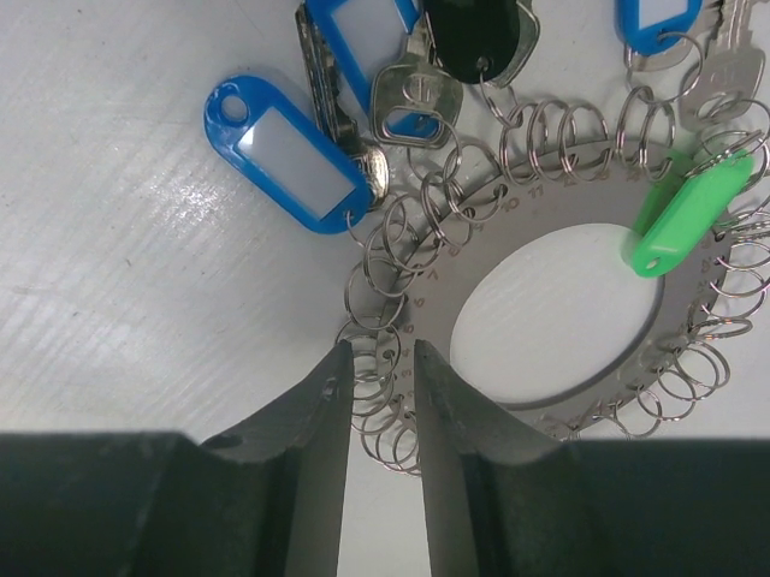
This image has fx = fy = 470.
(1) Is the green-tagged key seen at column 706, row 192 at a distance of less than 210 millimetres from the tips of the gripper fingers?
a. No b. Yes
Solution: b. Yes
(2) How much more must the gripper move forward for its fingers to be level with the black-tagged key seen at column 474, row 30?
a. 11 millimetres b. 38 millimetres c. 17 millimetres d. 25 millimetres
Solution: b. 38 millimetres
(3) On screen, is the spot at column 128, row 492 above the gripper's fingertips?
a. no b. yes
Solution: a. no
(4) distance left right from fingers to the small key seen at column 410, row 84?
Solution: 7 millimetres to the right
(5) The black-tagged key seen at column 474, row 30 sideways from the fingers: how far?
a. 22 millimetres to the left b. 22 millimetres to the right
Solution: b. 22 millimetres to the right
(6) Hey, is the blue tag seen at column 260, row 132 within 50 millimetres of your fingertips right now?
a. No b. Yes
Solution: a. No
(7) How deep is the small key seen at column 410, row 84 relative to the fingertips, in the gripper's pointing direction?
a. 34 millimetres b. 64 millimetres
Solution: a. 34 millimetres
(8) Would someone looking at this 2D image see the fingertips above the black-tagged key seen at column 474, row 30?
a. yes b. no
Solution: b. no
